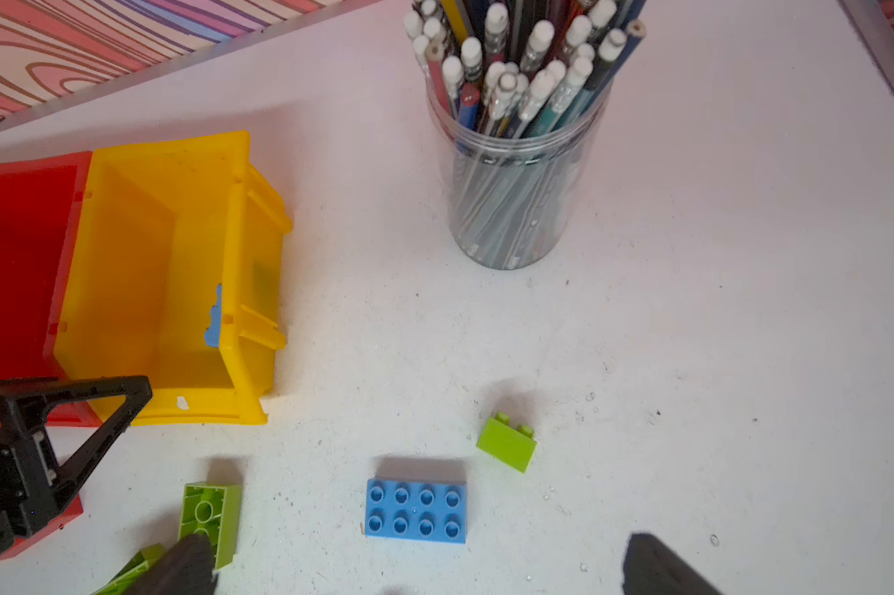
Query: How long do you think the blue lego at pixel column 415, row 510 is (cm)? Roughly is fine. Tell me briefly.
Result: 6 cm end to end.
Query: Depth estimate for the blue lego at pixel column 415, row 510, please. Measure in cm. Roughly is fine. Tell me briefly.
Result: Maybe 28 cm.
Query: How far does the small green lego at pixel column 506, row 446 sit from the blue lego at pixel column 415, row 510 (cm)? Roughly is fine. Tell me briefly.
Result: I get 7 cm.
